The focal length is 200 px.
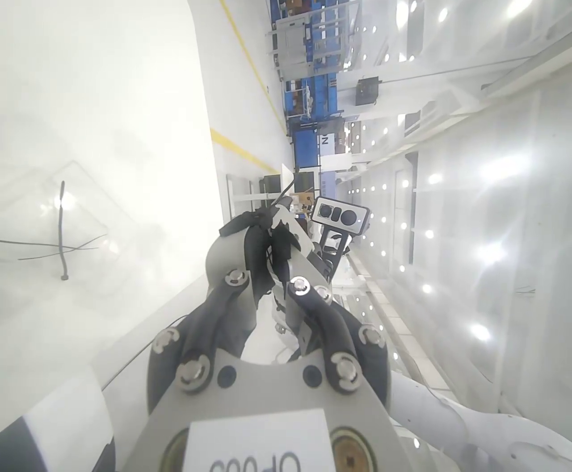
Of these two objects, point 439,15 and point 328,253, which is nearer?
point 328,253

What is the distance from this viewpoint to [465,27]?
3.756m

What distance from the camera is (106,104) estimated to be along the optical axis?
0.252 metres

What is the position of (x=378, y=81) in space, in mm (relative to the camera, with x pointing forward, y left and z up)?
(4522, -2352, 3467)

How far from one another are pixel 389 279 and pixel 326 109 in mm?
5009

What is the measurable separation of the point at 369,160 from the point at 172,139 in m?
6.942

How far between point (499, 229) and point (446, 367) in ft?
9.857

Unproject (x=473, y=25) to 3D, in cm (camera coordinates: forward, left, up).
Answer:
(367.1, -365.3, 385.9)

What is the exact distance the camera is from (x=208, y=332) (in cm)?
6.8

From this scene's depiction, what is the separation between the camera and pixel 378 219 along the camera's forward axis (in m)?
6.377

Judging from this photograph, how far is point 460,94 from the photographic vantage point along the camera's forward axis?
3968mm

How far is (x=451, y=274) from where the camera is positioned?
4266 mm

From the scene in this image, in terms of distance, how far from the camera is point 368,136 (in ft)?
19.948

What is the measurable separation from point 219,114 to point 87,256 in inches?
81.54

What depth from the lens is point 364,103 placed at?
476.2cm

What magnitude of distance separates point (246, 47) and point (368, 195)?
5256mm

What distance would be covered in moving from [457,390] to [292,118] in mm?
7053

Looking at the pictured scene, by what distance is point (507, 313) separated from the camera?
3.340 metres

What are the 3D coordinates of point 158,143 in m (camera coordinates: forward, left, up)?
(0.335, 0.195, 0.153)

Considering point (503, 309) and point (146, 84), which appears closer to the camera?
point (146, 84)

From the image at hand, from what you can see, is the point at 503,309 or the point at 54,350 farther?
the point at 503,309

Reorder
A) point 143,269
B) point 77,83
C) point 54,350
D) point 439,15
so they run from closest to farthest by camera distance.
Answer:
point 54,350 → point 77,83 → point 143,269 → point 439,15

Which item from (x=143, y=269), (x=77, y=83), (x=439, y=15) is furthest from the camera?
(x=439, y=15)
